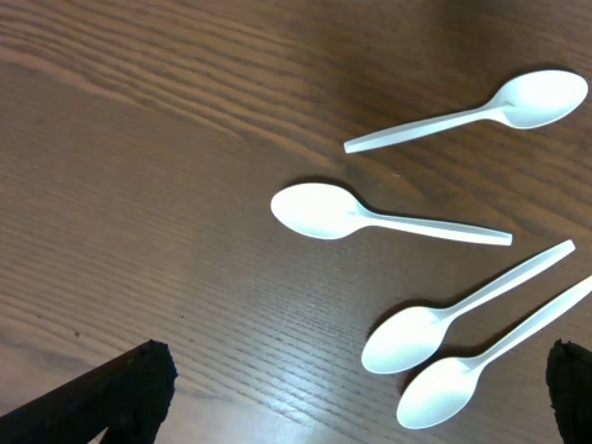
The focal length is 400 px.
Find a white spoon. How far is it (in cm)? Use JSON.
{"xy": [439, 394], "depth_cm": 27.7}
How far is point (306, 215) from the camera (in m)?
0.28
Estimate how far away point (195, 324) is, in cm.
28.9
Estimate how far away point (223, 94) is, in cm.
29.0
